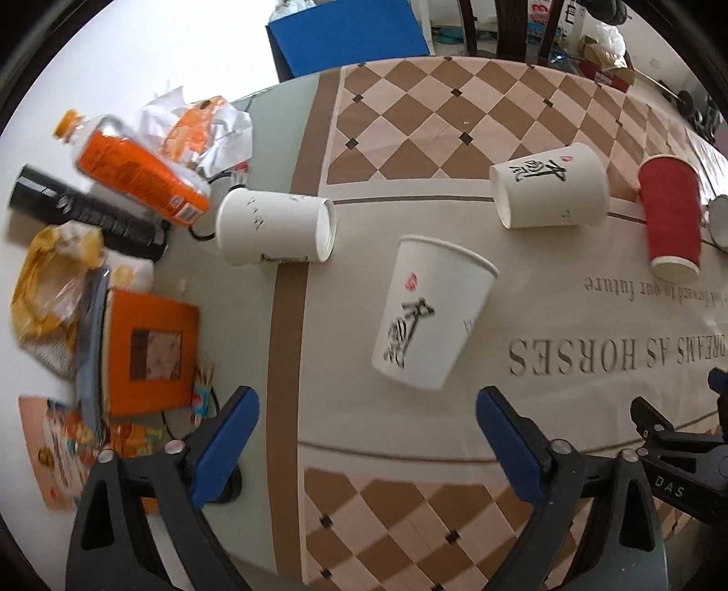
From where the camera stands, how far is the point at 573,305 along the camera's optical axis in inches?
7.65

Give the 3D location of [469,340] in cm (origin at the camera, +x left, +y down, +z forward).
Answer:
(-8.3, 2.6, 21.3)

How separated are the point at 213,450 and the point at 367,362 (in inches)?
6.61

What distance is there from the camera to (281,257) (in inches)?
8.71

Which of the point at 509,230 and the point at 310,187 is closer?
the point at 509,230

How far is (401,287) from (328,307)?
0.09 metres

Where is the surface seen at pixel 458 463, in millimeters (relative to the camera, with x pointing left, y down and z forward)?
(-78, 130, 198)

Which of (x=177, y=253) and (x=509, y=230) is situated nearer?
(x=509, y=230)

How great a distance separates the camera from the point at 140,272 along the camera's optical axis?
10.19 inches

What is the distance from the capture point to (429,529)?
0.19 metres

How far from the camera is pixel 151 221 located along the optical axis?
295mm

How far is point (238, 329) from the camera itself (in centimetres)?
26.6

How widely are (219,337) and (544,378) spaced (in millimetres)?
318

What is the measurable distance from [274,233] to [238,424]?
0.16m

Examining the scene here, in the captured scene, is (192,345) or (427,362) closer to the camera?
(427,362)

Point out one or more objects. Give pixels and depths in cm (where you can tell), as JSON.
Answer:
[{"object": "tablecloth", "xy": [569, 318], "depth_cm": 19.4}, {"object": "clutter", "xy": [114, 272]}]

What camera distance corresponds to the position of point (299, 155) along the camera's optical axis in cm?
28.4

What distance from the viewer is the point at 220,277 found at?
0.28 metres
